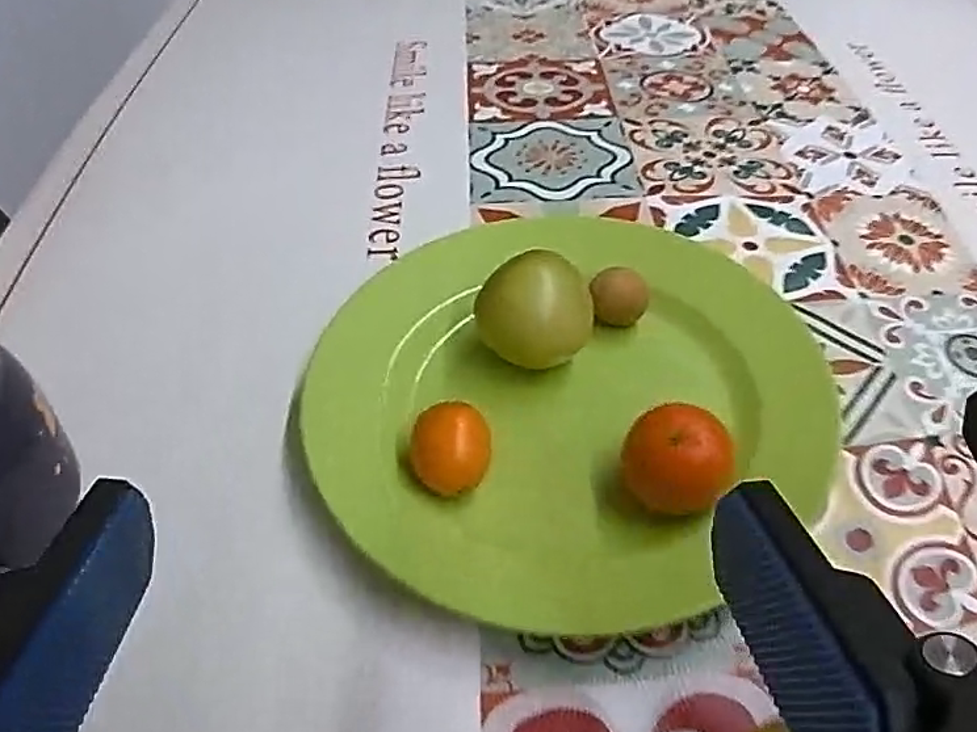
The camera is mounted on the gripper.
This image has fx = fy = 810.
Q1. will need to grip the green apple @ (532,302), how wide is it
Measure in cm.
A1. 4.8 cm

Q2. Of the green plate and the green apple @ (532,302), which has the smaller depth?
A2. the green plate

